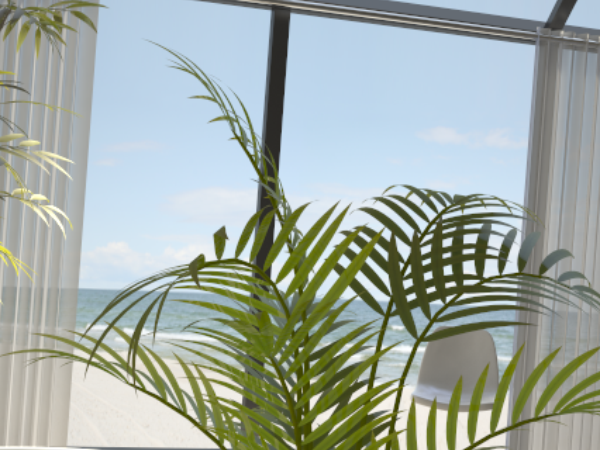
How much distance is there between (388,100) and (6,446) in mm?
11997

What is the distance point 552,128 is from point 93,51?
2.20m

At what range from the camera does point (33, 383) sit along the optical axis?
5.21 meters

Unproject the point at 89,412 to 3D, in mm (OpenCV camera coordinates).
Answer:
(-2644, 2363, 15682)

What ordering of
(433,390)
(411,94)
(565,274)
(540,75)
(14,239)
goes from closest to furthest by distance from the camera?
1. (565,274)
2. (14,239)
3. (433,390)
4. (540,75)
5. (411,94)

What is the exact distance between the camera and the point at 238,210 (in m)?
16.1

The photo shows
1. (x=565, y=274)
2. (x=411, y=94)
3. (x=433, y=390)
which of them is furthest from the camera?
(x=411, y=94)

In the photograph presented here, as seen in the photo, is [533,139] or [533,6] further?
[533,6]

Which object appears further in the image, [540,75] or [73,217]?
[540,75]

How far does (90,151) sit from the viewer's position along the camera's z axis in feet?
51.3

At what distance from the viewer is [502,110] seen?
16.3 meters

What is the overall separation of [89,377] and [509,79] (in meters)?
6.63

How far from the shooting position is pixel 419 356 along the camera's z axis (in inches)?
641

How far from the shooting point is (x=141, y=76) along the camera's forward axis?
15.8 m

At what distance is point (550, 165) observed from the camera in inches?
234

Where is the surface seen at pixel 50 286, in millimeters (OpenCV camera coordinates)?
(-1054, 259, 5272)

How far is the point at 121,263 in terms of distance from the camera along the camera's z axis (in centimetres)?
1576

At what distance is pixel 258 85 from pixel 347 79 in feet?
3.81

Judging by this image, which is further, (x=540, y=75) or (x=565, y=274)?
(x=540, y=75)

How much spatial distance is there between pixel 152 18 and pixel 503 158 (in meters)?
4.87

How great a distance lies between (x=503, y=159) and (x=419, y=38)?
6.33 feet

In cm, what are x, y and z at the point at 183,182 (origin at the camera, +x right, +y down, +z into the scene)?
(-148, -55, 1592)

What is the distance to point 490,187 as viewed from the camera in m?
16.3
